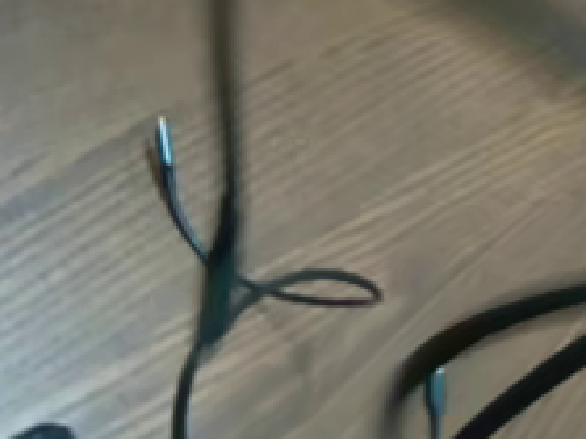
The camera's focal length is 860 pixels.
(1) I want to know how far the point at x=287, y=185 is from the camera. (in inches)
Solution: About 23.1 in
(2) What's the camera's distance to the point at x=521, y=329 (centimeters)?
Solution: About 61.9 cm
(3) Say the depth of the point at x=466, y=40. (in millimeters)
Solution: About 731 mm
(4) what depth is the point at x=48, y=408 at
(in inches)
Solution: About 18.4 in
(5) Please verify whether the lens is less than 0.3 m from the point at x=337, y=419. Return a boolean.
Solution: False
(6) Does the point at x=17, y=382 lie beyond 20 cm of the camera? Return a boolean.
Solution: True
